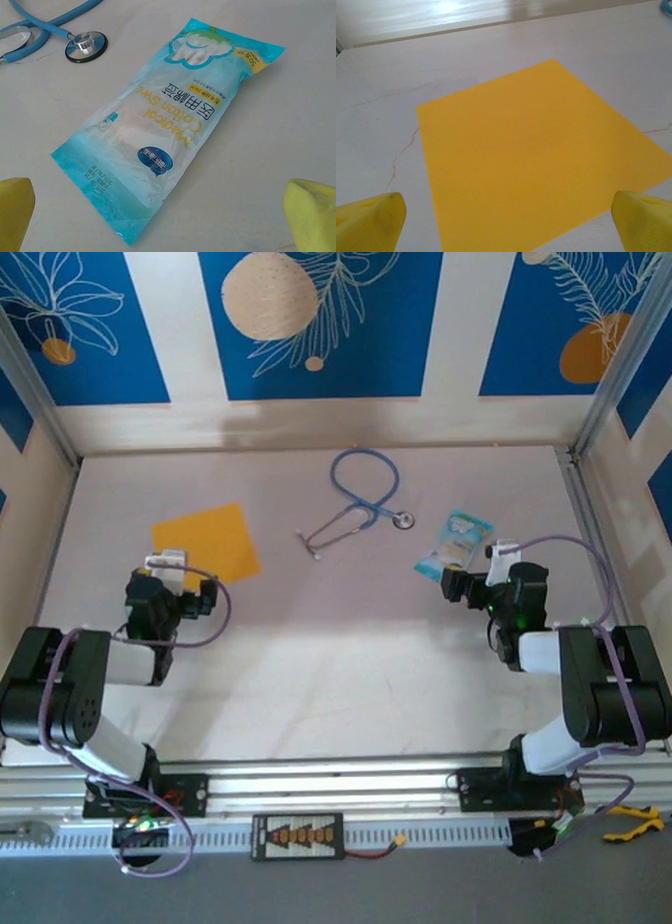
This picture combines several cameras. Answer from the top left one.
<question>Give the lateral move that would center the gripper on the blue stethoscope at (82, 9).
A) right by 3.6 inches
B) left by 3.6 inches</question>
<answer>B</answer>
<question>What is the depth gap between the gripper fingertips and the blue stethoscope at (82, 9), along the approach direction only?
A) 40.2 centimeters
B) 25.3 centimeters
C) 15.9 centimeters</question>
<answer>B</answer>
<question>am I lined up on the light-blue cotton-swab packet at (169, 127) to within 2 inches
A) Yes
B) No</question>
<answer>A</answer>
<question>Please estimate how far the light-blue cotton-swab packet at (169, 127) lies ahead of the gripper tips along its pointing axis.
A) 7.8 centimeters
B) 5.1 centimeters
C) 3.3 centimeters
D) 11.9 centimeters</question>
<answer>A</answer>
